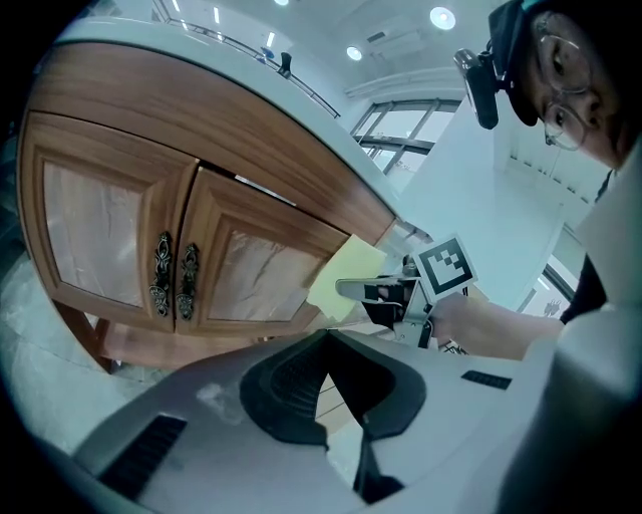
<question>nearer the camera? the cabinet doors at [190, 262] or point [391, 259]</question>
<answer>cabinet doors at [190, 262]</answer>
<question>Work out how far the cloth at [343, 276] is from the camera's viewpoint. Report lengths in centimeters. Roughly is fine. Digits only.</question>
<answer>25</answer>
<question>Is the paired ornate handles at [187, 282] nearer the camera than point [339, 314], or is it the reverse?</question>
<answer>paired ornate handles at [187, 282]</answer>
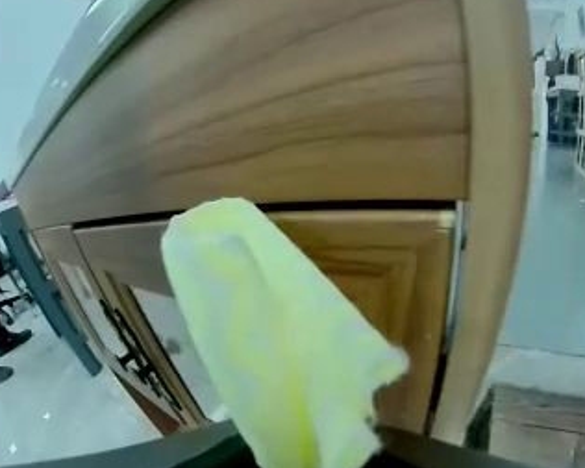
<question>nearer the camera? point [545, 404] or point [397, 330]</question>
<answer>point [397, 330]</answer>
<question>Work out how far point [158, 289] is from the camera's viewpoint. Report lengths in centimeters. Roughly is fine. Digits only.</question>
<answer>16</answer>
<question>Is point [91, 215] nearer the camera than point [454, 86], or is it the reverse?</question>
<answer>point [454, 86]</answer>
